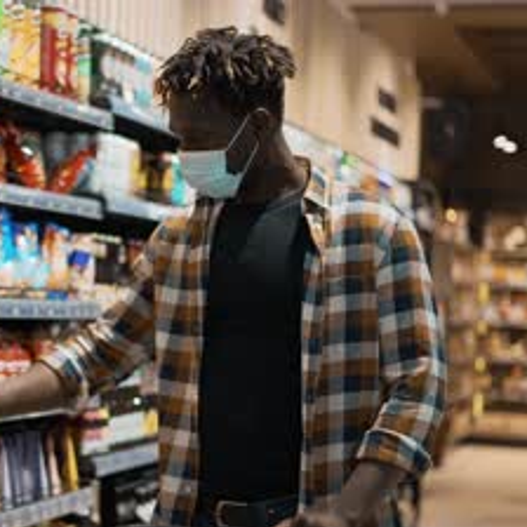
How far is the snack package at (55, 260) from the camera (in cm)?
478.9
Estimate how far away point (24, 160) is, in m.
4.61
